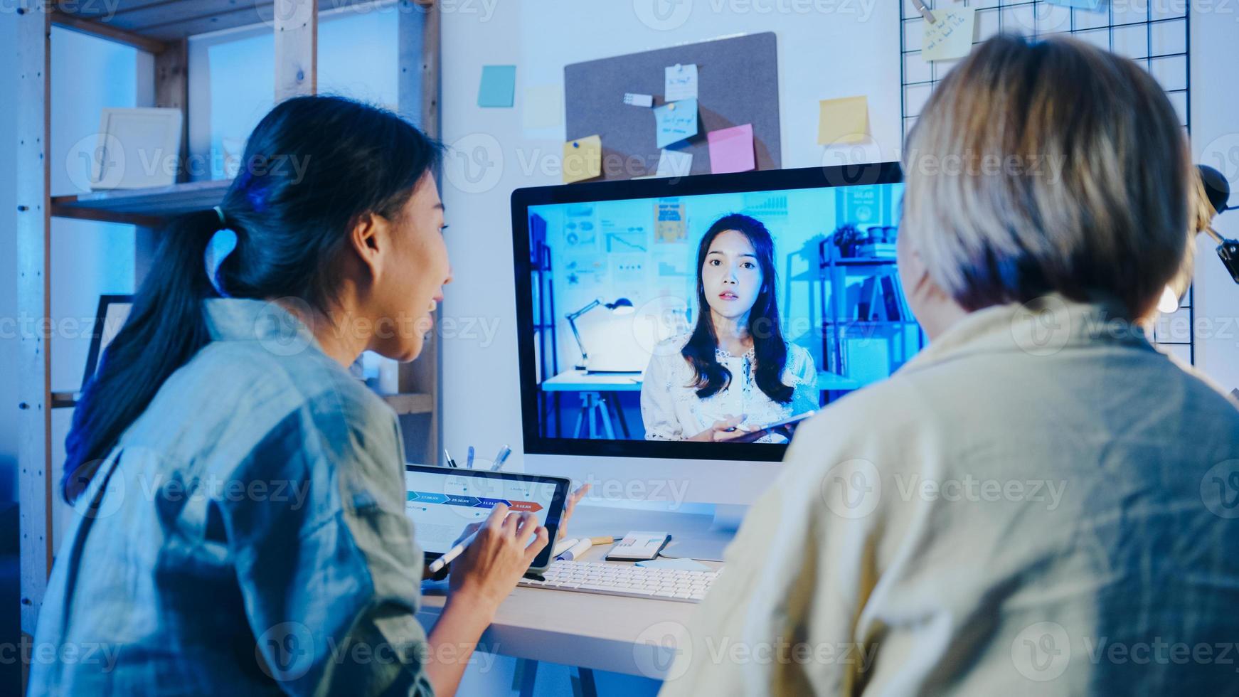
### Tell which is farther away: the tablet computer at <476, 501> or the point at <68, 289>. Return JSON.
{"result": "point at <68, 289>"}

### What's the depth of the point at <318, 267> in this frame? Report lengths in feet. A rough figure will do. Return JSON.
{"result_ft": 4}

### For this image, is the desktop computer monitor at <701, 322> less than 7 feet away from the camera? Return JSON.
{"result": true}

